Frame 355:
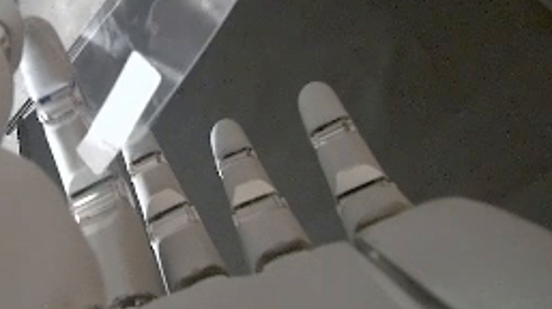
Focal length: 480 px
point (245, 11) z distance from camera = 712 millimeters.
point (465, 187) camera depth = 512 millimeters.
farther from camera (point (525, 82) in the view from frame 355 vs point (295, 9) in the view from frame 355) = Point (295, 9) in the view from frame 355.
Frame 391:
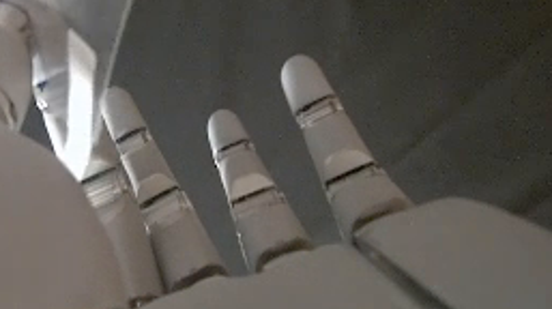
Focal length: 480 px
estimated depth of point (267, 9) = 600 millimeters.
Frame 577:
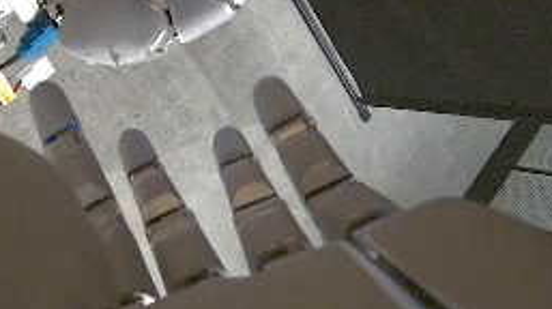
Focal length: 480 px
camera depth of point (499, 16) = 807 millimeters.
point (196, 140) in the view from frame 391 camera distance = 624 millimeters.
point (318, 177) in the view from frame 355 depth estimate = 577 millimeters.
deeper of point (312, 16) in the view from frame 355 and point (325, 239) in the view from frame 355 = Point (312, 16) in the view from frame 355.
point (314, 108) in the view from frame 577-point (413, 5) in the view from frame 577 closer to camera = Point (413, 5) in the view from frame 577.
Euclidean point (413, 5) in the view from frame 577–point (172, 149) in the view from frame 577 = 493 millimeters.
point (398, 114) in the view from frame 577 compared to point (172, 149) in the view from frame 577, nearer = Point (172, 149) in the view from frame 577.
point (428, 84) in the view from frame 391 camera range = 511 millimeters.
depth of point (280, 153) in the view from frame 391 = 566 millimeters.
